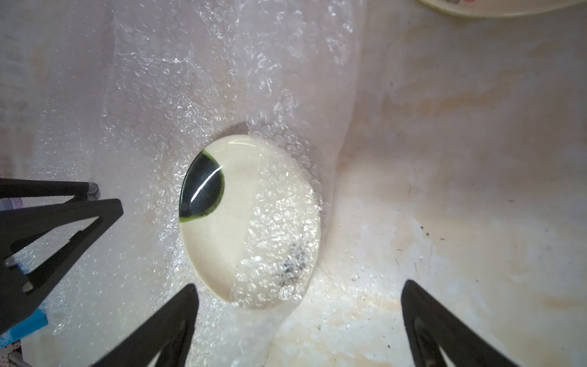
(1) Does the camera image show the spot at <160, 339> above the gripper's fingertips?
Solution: No.
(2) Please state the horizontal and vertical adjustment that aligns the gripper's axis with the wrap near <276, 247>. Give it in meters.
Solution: Left 0.018 meters, then down 0.051 meters.
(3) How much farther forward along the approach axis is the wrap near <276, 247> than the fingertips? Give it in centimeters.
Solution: 8.4 centimeters.
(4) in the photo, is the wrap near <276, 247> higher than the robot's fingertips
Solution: Yes.
